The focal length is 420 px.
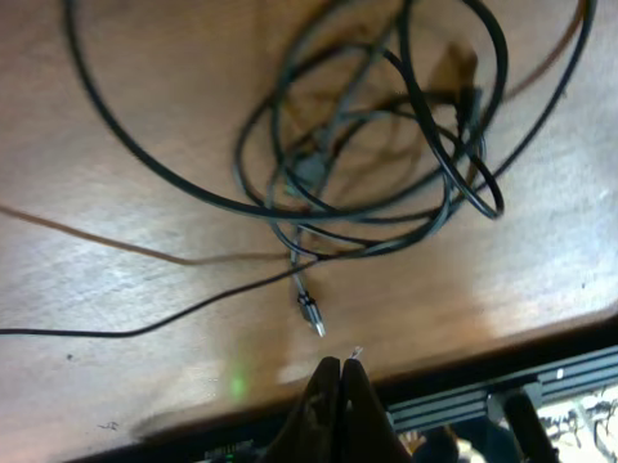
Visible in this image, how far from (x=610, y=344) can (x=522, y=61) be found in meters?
0.26

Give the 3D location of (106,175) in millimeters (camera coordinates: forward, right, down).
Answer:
(217, -100, -28)

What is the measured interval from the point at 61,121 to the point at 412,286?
0.22 metres

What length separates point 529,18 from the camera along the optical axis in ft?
0.57

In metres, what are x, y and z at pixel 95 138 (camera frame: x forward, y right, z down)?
(0.204, -0.098, -0.043)

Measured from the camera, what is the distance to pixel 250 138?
206mm

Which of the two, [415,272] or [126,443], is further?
[126,443]

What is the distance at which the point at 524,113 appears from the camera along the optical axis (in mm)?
200

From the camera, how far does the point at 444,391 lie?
335 mm

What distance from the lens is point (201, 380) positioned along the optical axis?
1.106 feet

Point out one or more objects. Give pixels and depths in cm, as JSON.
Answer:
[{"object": "small plug", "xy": [310, 313], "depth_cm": 27.2}]

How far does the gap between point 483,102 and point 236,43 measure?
0.386 feet

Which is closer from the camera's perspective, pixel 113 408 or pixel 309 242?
pixel 309 242

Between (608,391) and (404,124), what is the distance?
340mm

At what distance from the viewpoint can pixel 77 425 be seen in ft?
1.21

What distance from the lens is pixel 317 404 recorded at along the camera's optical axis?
0.231ft

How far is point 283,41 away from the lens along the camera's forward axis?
178 mm

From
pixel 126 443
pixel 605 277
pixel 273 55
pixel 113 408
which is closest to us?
pixel 273 55
